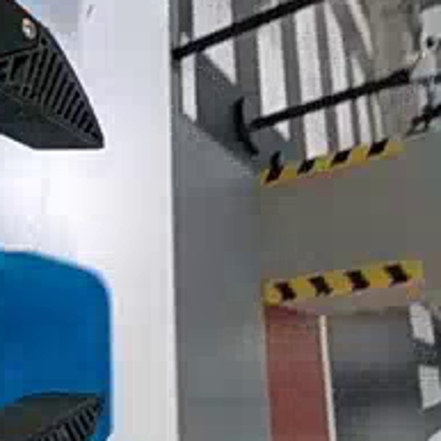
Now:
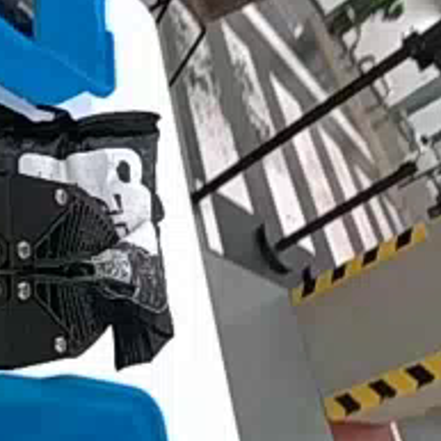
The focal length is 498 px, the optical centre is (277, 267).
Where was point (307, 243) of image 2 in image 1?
[283, 128]
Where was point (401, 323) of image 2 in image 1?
[353, 229]
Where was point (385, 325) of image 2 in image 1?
[337, 228]
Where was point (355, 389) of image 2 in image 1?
[295, 280]
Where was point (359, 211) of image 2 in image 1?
[344, 107]
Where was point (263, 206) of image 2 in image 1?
[248, 80]
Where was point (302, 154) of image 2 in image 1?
[301, 30]
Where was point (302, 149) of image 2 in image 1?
[302, 25]
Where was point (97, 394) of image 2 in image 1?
[55, 272]
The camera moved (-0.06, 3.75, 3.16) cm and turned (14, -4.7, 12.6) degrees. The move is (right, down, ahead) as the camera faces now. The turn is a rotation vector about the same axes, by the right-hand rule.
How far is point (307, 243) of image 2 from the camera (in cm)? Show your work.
Match in image 1: (283, 128)
Lens distortion: small
Corrected for the turn = (283, 128) rotated by (-14, 4.7, -12.6) degrees = (306, 250)
Parallax in y = 250 - 243 = 7 px, too small to triangulate
Estimated depth ≈ 340.3 cm
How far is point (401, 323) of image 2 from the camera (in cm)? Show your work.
Match in image 1: (353, 229)
Lens distortion: small
Corrected for the turn = (353, 229) rotated by (-14, 4.7, -12.6) degrees = (399, 330)
Parallax in y = 330 - 323 = 7 px, too small to triangulate
Estimated depth ≈ 232.7 cm
